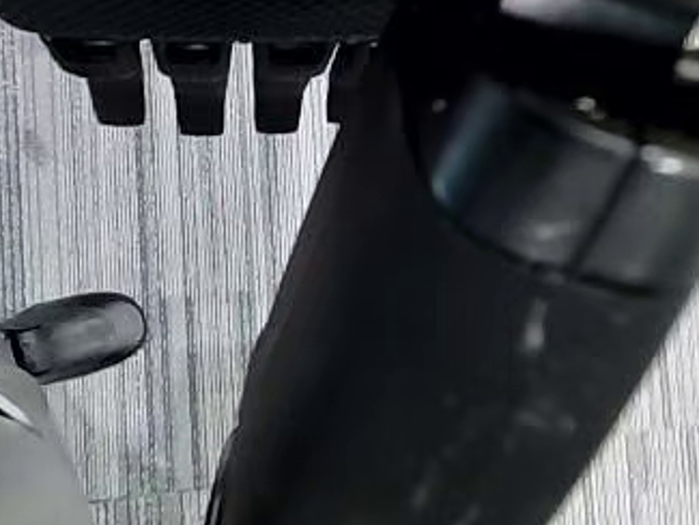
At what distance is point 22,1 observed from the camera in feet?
0.236

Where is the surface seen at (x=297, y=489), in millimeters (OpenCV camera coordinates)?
(-6, 26, 77)

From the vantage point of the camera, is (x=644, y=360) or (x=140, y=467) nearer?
(x=644, y=360)

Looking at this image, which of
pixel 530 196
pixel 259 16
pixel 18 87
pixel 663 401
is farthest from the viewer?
pixel 663 401

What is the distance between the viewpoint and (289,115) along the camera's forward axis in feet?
0.564

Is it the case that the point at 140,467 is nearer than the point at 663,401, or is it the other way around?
the point at 140,467

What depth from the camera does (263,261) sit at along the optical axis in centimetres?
64.3

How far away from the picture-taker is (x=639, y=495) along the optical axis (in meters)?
0.789

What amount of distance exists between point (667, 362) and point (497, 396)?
818 mm

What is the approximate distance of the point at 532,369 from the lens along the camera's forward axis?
6.4cm

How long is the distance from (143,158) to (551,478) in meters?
0.585

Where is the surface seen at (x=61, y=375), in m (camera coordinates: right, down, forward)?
(-0.251, 0.100, 0.552)

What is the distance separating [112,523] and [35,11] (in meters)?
0.612

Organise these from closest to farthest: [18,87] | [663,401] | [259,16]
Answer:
[259,16]
[18,87]
[663,401]

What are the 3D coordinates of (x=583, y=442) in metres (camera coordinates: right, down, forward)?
(0.023, 0.018, 0.071)

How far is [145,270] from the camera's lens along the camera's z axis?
604 millimetres

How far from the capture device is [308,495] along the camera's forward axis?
0.077m

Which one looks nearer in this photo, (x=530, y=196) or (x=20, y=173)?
(x=530, y=196)

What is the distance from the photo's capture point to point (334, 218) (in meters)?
0.068

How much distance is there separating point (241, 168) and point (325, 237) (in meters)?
0.584

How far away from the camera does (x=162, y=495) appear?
61.0cm

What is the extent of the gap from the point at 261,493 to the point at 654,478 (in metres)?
0.819
